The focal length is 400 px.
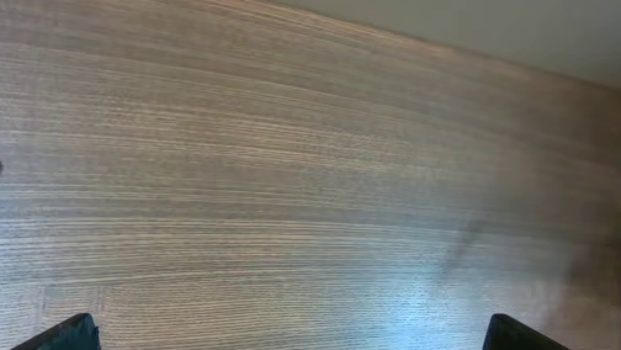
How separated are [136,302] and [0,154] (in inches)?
5.61

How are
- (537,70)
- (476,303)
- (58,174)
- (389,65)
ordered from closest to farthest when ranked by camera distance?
(58,174) < (476,303) < (389,65) < (537,70)

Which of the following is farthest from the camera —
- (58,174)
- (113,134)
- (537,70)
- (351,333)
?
(537,70)

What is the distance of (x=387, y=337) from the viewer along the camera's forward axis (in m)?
0.347

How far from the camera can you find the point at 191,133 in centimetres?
33.8

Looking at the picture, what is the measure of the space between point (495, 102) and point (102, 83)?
44.7 cm

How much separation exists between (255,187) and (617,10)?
46.2 centimetres

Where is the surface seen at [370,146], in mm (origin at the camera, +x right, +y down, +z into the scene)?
(60, -29, 410)

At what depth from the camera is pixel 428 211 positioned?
41.2cm

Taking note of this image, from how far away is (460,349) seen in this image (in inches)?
14.66

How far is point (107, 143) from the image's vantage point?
30.7 cm

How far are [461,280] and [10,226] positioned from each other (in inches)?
15.29

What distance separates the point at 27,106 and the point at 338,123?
264 mm

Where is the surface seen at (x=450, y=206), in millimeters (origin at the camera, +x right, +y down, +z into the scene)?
(147, 33, 427)

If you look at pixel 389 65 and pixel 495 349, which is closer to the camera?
pixel 495 349

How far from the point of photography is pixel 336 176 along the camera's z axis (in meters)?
0.382

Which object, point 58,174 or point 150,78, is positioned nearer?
point 58,174

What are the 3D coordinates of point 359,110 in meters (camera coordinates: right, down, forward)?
(0.050, -0.067, 0.420)

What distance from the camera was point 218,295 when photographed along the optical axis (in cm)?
30.2

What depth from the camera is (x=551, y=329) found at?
0.427 meters

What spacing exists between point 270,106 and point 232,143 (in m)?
0.056

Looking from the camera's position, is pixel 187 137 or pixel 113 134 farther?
pixel 187 137

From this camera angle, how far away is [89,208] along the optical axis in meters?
0.286
